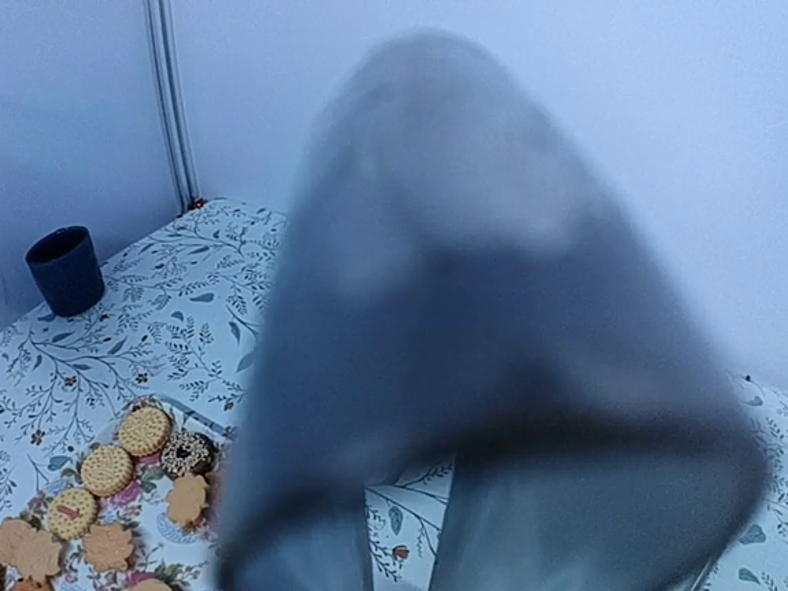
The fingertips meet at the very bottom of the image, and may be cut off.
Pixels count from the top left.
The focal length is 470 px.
* **EE-frame delta to the floral tray at x=171, y=554:** 16.2 cm left, 17.8 cm down, 12.2 cm forward.
* **the dotted round cookie at x=144, y=431 left-right offset from the gripper axis:** 21.5 cm left.
* **the dotted round cookie at x=144, y=431 distance along gripper axis:** 21.7 cm.
